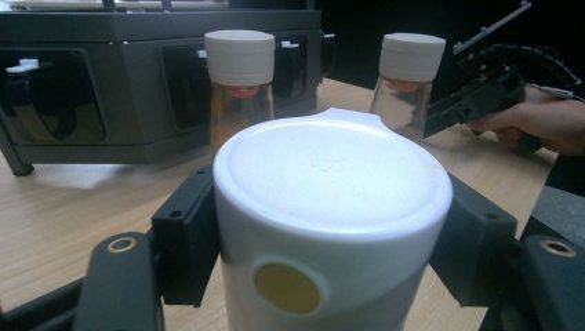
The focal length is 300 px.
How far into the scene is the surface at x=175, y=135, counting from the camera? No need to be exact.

0.30 m

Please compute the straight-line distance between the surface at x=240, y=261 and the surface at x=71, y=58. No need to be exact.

0.26 m

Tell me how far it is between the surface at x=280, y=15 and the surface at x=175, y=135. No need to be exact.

0.18 m

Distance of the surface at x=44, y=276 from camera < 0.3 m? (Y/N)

Y

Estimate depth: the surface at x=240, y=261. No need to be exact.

0.07 m

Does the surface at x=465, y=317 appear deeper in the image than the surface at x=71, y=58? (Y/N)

N

